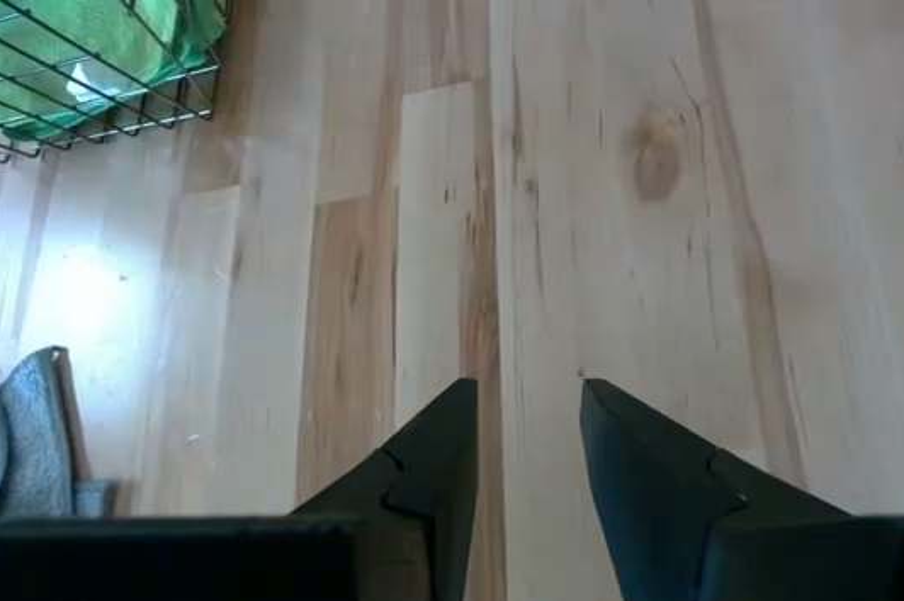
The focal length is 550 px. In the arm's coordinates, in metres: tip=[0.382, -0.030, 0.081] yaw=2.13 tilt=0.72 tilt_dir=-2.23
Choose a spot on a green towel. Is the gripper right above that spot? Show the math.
Green towel: pixel (119, 34)
Going straight down, the gripper lands at: (596, 443)
Offset right in the picture ~ -0.223 m
Offset up in the picture ~ 0.209 m
Picture right, in the arm's axes = (cos(yaw), sin(yaw)) = (cos(2.13), sin(2.13)) = (-0.531, 0.848)
Picture up, in the arm's axes = (-sin(yaw), cos(yaw)) = (-0.848, -0.531)
Move = offset right * picture right + offset up * picture up = -0.223 * (-0.531, 0.848) + 0.209 * (-0.848, -0.531) = (-0.059, -0.300) m
New position = tip + move = (0.382, -0.030) + (-0.059, -0.300) = (0.323, -0.330) m
Distance to move = sqrt((-0.059)**2 + (-0.300)**2) = 0.306 m
Lined up (within 0.02 m)? 0.306 >= 0.02, so no
